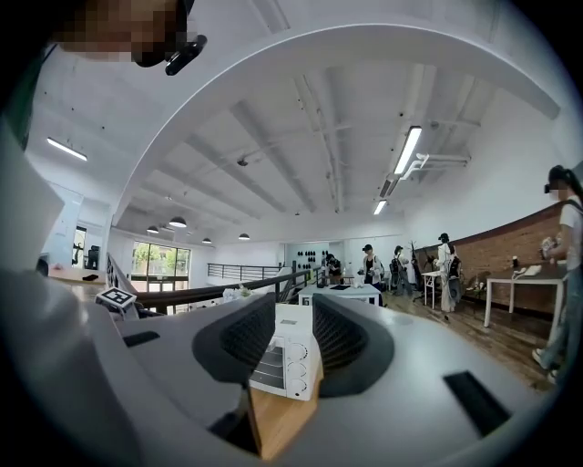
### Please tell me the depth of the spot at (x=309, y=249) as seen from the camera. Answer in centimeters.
684.9 cm.

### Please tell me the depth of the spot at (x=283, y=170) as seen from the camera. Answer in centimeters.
360.1 cm.

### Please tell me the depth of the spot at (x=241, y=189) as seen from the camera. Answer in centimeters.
470.3 cm.

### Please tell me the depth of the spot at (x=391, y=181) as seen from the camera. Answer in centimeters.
261.1 cm.

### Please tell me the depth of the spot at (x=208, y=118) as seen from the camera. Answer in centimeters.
77.2 cm.

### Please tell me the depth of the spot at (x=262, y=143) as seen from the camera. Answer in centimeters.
265.2 cm.

